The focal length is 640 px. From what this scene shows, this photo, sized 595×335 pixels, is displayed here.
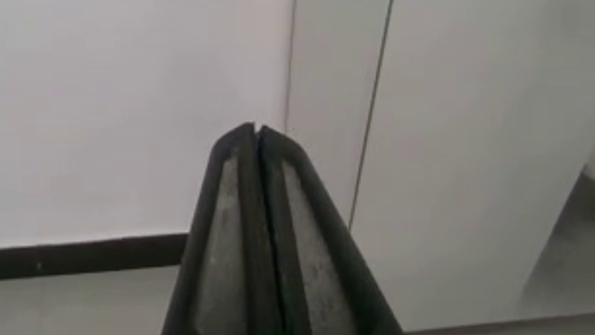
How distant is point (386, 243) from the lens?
0.771 meters

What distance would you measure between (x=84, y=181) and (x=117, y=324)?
0.799 ft

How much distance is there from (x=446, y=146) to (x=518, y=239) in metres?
0.225

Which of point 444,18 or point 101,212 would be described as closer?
point 444,18

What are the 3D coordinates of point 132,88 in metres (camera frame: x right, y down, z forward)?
(-0.233, -0.112, 0.865)

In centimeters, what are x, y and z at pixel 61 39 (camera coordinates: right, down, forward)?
(-31.2, -16.9, 79.5)

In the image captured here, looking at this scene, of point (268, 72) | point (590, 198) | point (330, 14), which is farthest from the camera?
point (590, 198)

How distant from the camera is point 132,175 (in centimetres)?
95.7

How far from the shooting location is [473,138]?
2.264 feet

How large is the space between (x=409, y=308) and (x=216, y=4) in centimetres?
48.4

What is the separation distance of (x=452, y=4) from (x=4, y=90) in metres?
0.587

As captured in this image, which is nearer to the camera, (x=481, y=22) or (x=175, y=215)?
(x=481, y=22)

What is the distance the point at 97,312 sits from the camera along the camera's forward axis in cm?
100.1

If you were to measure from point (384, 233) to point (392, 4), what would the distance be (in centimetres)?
30.0

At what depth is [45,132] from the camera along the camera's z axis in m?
0.870

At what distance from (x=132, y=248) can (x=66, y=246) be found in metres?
0.110

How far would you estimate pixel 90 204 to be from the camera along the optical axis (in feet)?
3.195

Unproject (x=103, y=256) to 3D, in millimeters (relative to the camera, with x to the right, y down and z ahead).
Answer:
(-330, 152, 1031)

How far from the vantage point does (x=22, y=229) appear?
0.969 m

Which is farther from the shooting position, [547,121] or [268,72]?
[268,72]

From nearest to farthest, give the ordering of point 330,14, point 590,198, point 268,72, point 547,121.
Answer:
point 330,14, point 547,121, point 268,72, point 590,198

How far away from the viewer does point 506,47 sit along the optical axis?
2.037 ft

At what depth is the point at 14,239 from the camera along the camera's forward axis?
3.202 feet
